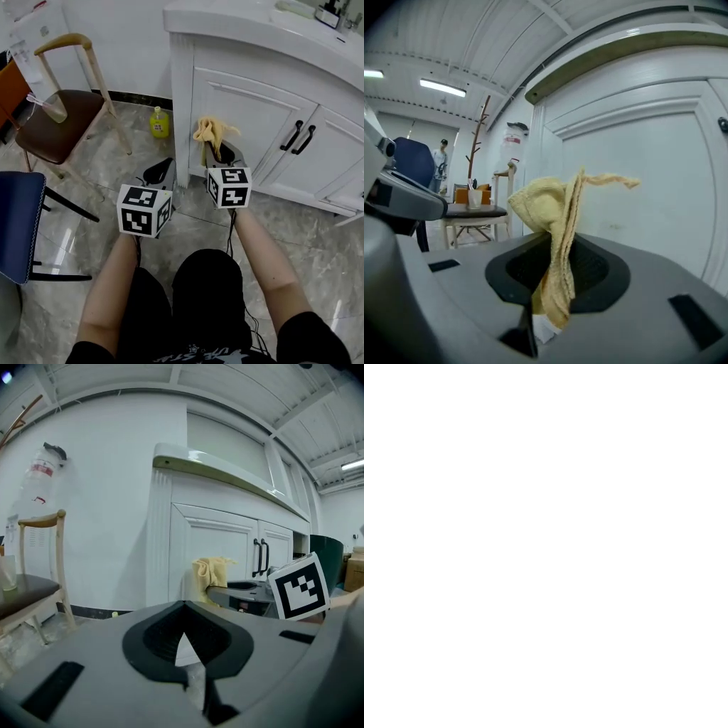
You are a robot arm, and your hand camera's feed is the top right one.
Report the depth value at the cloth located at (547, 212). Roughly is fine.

Approximately 10 cm

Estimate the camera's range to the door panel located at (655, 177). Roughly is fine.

Approximately 7 cm

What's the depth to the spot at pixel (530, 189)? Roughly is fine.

Approximately 12 cm

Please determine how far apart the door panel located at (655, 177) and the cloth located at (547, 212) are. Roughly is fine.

Approximately 12 cm

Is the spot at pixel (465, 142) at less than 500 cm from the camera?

Yep

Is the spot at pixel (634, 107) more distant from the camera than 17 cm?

Nope

